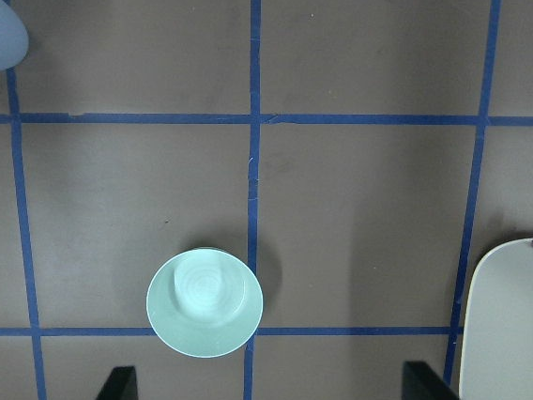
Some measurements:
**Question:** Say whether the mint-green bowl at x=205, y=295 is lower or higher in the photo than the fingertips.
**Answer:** Higher.

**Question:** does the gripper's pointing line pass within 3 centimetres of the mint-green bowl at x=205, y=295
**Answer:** Nope.

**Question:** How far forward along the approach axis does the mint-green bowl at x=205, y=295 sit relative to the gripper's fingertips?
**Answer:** 31.8 centimetres.

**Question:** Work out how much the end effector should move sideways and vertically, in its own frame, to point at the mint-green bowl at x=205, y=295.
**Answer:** Left 4.6 centimetres, down 5.9 centimetres.

